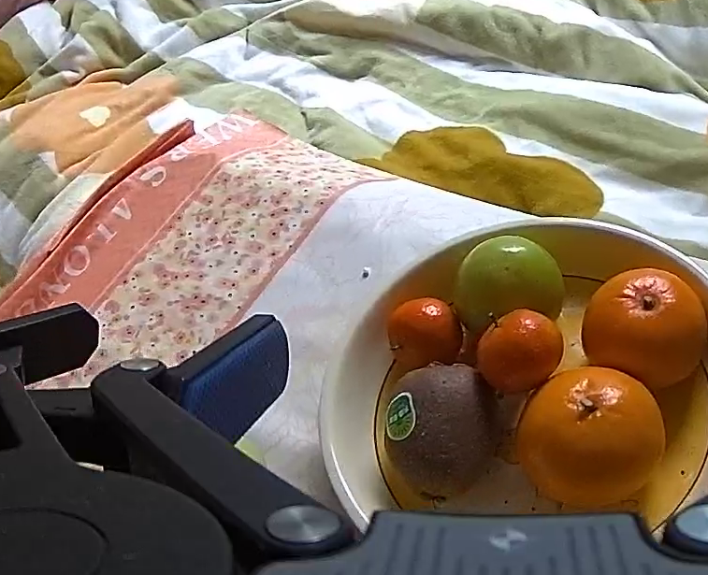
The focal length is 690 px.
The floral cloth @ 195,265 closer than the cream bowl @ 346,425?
no
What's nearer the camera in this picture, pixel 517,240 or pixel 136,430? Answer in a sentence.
Measured from the camera, the closer of pixel 517,240 and pixel 136,430 is pixel 136,430.
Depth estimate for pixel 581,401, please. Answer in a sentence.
The camera's distance to pixel 581,401 comes out to 10.5 in.
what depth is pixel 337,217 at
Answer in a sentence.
The camera is separated from pixel 337,217 by 18.0 in.
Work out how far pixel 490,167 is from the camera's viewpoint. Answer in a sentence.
The image puts pixel 490,167 at a depth of 27.5 in.
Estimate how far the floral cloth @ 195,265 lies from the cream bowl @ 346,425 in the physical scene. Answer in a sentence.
distance from the cream bowl @ 346,425 to the floral cloth @ 195,265 is roughly 7.4 in
